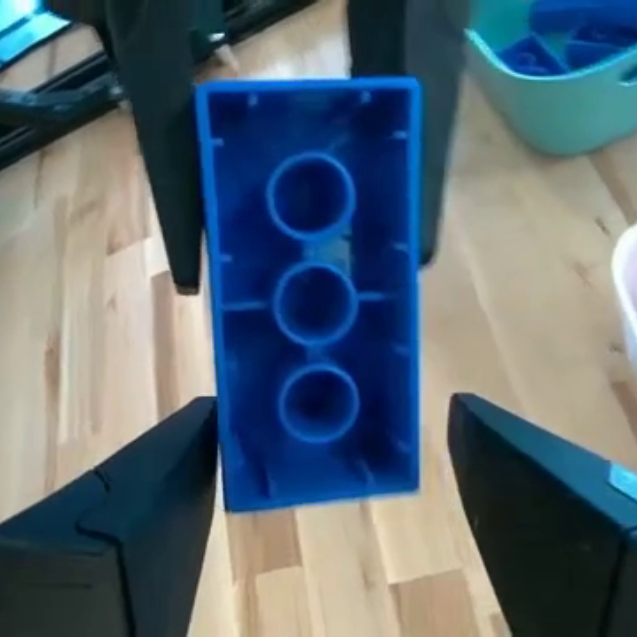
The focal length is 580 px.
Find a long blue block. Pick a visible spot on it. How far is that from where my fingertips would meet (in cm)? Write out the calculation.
Where the fingertips would meet: pixel (341, 419), depth ~ 10.9 cm
Long blue block: pixel (306, 140), depth ~ 9.6 cm
Forward = object depth - fingertip depth = 9.6 - 10.9 = -1.3 cm
Right of the fingertips ~ -0.7 cm
Down from the fingertips ~ -4.8 cm
Distance = sqrt(forward**2 + right**2 + down**2) = sqrt((-1.3)**2 + (-0.7)**2 + (-4.8)**2) = 5.0 cm
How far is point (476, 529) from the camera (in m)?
0.094
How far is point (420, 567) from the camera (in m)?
0.288
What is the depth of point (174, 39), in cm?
9.7
